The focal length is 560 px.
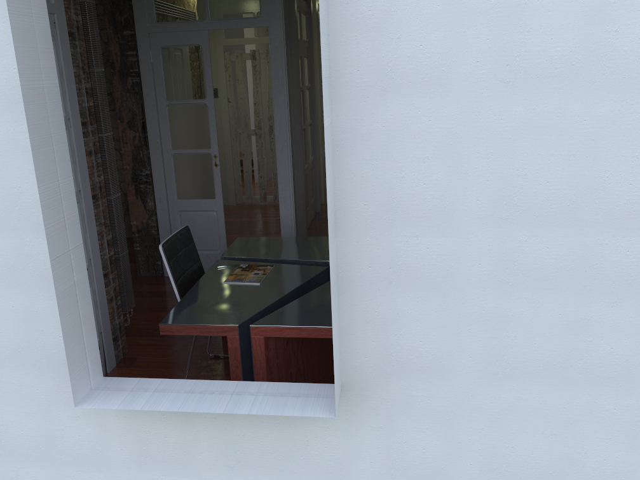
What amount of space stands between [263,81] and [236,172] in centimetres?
231

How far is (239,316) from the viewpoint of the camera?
280 centimetres

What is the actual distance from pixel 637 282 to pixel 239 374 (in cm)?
178

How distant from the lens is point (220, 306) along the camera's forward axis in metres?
2.93

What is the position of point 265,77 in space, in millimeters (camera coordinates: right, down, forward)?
(-939, -2794, 9532)

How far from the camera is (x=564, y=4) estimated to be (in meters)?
1.65

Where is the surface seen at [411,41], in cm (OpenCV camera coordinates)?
(29, -63, 174)

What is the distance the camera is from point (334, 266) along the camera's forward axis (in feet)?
6.28

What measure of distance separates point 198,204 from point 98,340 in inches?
71.4

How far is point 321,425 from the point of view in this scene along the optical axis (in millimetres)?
2196

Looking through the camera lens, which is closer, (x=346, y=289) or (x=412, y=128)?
(x=412, y=128)

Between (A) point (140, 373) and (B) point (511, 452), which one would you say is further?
(A) point (140, 373)

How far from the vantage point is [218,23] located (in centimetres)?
455

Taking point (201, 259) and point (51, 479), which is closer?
point (51, 479)

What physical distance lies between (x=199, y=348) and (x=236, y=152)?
172 inches

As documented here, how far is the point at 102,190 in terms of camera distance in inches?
139

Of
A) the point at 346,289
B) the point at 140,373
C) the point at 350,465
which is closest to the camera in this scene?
the point at 346,289

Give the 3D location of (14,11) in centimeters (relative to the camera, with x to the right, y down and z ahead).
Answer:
(-94, -70, 169)

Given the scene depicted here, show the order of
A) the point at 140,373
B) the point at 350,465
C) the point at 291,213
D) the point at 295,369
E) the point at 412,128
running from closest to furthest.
the point at 412,128
the point at 350,465
the point at 295,369
the point at 140,373
the point at 291,213

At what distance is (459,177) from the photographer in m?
1.85

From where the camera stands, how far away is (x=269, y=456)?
7.44 ft

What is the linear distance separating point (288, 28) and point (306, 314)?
381 cm

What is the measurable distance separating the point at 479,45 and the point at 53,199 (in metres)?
1.49
